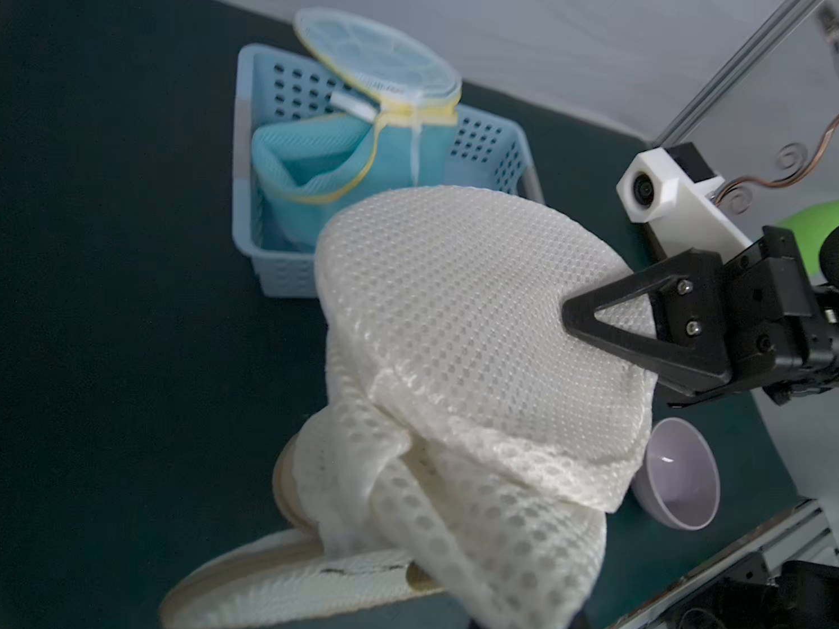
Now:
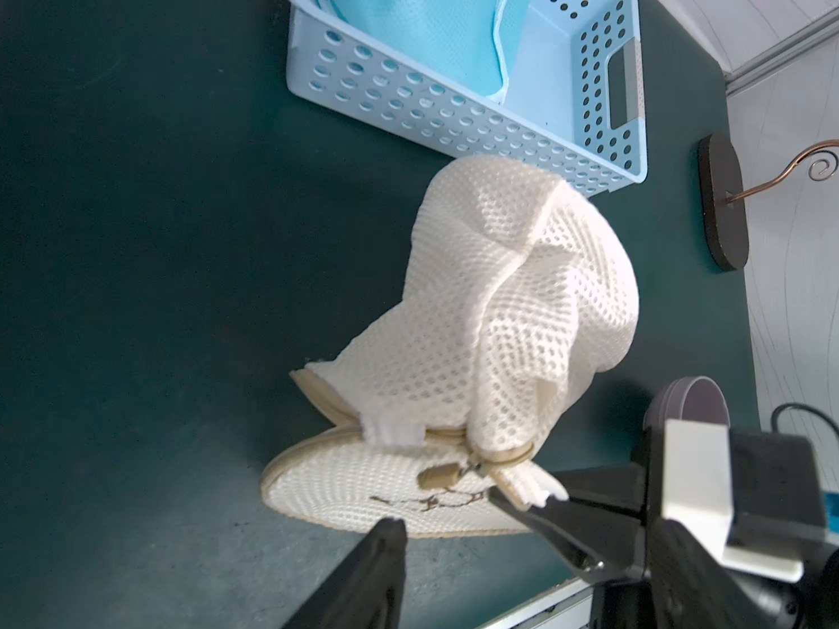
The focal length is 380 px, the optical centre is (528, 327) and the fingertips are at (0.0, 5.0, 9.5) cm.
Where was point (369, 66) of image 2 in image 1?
[311, 267]
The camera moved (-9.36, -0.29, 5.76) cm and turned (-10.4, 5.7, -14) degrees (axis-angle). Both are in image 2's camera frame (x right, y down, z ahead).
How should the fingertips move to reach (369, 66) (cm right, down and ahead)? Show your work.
Same point in image 1: (311, 267)
Lens distortion: small
With the camera's turn undone = (311, 267) rotated by (10.4, -5.7, 14) degrees = (275, 124)
Parallax in x = 275 − 369 = -94 px
Pixels from centre = 275 − 528 = -253 px
Depth = (focal length × move right − pixels from centre × move ahead) ÷ parallax = (380 × (-9.36) − (-253) × 5.76) ÷ (-94) = (-3556.8 − (-1457.28)) ÷ (-94) = -2099.52 ÷ (-94) = 22.3 cm
Right of the camera ≈ -9.3 cm
Down from the camera ≈ -14.3 cm
Offset = (right, down, depth) − fingertips = (-9.3, -14.3, 22.3) − (0.0, 5.0, 9.5) = (-9.3, -19.3, 12.8) cm
Between the fingers? no
